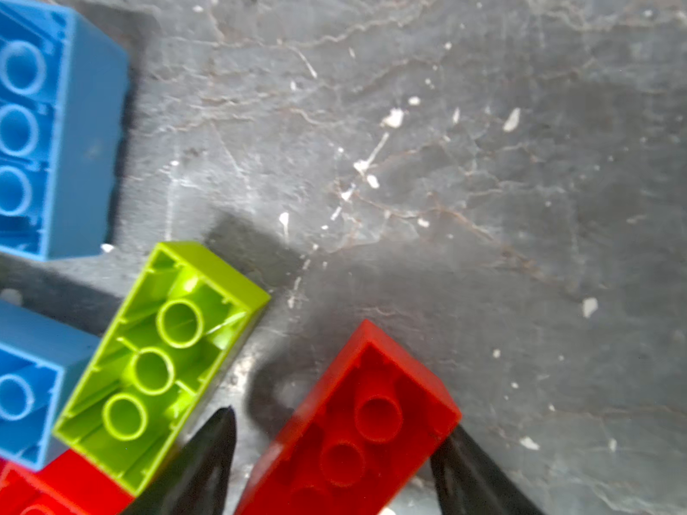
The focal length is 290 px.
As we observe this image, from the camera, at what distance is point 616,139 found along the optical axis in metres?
0.092

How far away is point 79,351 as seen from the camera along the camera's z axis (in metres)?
0.090

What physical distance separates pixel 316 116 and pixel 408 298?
65mm

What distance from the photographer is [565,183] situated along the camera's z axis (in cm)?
9.4

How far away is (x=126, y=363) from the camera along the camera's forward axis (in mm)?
91

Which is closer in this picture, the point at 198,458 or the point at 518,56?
the point at 198,458

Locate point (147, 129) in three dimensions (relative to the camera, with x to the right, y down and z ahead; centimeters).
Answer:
(-6.8, -4.2, 9.8)

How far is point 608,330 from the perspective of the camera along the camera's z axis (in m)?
0.096

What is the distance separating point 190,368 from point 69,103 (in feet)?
0.254

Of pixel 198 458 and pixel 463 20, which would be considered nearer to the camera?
pixel 198 458

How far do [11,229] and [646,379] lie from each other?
0.207 m

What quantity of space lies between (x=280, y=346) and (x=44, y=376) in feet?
0.242

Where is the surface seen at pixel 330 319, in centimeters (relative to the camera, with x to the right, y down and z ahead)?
(-0.5, 2.0, 10.0)

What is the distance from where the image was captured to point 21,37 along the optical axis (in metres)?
0.083

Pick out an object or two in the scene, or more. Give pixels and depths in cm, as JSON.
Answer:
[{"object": "upturned red brick", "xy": [354, 424], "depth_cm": 8.2}, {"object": "lime brick", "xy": [162, 356], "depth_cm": 8.0}]

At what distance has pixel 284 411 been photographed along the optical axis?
103 millimetres

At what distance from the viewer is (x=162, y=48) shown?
0.096 meters
